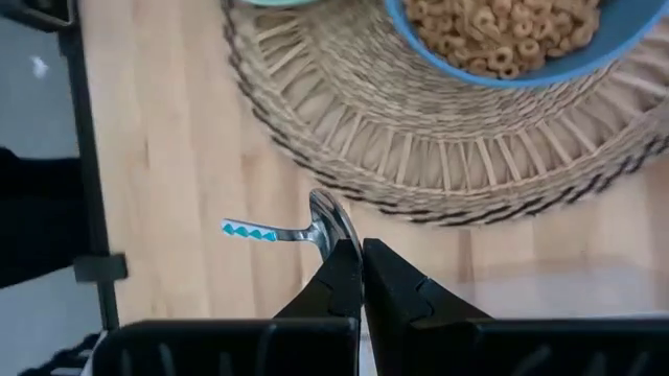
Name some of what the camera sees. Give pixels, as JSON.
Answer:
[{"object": "spoon", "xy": [274, 232]}]

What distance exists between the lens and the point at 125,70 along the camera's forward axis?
305mm

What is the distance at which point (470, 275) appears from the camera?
0.265 m

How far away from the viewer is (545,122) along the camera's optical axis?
24.3cm

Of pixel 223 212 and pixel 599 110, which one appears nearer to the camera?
pixel 599 110

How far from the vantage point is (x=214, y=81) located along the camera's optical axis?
290 millimetres

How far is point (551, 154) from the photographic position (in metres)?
0.244

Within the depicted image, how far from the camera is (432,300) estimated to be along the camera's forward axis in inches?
2.55

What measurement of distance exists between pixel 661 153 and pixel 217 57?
0.338m

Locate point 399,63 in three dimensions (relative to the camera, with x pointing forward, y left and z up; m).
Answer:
(0.256, -0.051, 0.096)

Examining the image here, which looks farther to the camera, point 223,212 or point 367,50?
point 223,212

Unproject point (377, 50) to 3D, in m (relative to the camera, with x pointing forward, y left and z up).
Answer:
(0.259, -0.035, 0.107)

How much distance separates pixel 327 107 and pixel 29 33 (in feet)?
0.934

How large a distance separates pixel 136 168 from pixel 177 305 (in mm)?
134

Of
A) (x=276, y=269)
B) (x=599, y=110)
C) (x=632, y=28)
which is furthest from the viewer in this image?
(x=276, y=269)

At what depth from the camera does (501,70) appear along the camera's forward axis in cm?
21.0

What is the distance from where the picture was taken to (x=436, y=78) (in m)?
0.253

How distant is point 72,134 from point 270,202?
0.206 meters
